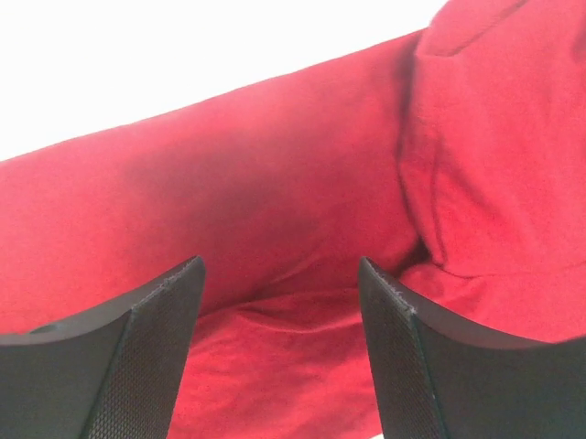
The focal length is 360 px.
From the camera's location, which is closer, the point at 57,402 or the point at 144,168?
the point at 57,402

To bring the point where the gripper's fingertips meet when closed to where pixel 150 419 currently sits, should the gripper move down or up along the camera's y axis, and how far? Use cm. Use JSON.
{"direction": "down", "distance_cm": 3.6}

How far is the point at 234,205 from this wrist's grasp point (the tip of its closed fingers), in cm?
3.1

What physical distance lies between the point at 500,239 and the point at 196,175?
0.466ft

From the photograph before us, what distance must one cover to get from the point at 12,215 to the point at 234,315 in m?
0.10

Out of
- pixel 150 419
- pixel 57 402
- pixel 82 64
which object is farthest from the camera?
pixel 82 64

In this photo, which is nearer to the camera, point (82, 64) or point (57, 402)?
point (57, 402)

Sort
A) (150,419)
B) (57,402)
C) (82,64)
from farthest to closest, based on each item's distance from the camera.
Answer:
1. (82,64)
2. (150,419)
3. (57,402)

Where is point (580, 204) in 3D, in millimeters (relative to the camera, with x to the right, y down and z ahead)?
(151, -10, 187)

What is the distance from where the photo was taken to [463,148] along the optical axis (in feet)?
0.48

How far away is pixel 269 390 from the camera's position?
17.3cm

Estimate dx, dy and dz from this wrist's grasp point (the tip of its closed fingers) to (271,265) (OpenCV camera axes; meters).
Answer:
(-0.004, 0.003, 0.014)

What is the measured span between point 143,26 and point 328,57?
0.08 metres

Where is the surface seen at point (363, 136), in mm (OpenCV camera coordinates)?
(31, -39, 161)

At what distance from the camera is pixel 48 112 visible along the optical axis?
0.14m

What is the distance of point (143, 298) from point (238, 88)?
0.10 m

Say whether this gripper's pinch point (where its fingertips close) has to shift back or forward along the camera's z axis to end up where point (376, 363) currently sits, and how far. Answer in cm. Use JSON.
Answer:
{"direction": "back", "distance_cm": 3.6}

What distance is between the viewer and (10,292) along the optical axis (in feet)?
0.47

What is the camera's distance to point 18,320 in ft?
0.48

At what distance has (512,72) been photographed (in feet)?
0.53

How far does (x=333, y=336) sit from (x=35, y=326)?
131mm

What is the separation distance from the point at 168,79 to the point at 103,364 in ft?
0.38

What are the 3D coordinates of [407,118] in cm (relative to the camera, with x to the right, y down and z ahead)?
(4.8, -4.4, 15.0)

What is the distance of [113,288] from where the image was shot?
0.493 ft

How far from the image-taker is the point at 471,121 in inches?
5.71

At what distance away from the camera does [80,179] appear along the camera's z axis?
14.1 cm

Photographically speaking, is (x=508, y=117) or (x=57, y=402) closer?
(x=57, y=402)
